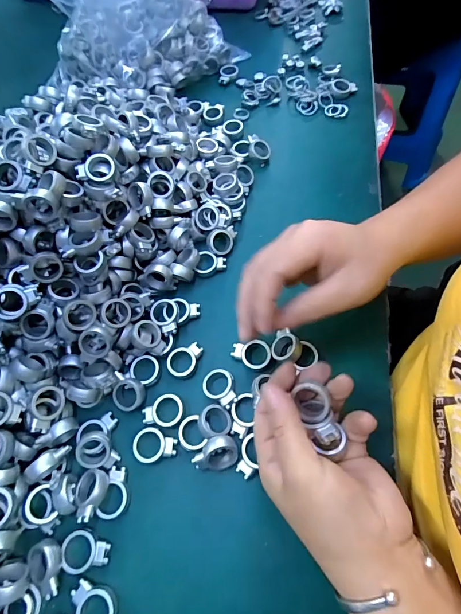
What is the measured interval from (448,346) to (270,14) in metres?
0.551

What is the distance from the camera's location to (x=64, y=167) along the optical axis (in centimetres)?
31.0

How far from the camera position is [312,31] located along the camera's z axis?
1.598ft

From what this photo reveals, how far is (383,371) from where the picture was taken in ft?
1.037

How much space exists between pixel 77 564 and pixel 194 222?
29.1 centimetres

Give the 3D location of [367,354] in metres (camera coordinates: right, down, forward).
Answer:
(0.121, 0.040, 0.325)

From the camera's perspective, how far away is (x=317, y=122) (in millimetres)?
430

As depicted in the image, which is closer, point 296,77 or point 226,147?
point 226,147

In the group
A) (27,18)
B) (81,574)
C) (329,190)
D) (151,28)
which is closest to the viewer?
(81,574)

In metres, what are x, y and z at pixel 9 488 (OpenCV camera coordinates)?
(-0.158, 0.127, 0.267)

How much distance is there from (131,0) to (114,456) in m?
0.493

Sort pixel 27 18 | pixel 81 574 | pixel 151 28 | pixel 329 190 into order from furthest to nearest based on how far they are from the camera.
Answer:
1. pixel 27 18
2. pixel 151 28
3. pixel 329 190
4. pixel 81 574

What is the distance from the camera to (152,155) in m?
0.336

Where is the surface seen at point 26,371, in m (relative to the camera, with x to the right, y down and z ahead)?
(-0.159, 0.049, 0.284)

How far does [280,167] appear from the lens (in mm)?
412

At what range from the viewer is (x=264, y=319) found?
0.780ft

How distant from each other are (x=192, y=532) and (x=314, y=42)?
59.3 centimetres

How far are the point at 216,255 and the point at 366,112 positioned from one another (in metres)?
0.268

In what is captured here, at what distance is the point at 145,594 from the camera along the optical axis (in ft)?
0.874

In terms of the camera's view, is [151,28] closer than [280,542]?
No

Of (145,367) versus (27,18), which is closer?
(145,367)

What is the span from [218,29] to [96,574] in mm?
599

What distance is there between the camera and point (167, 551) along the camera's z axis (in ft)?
0.901
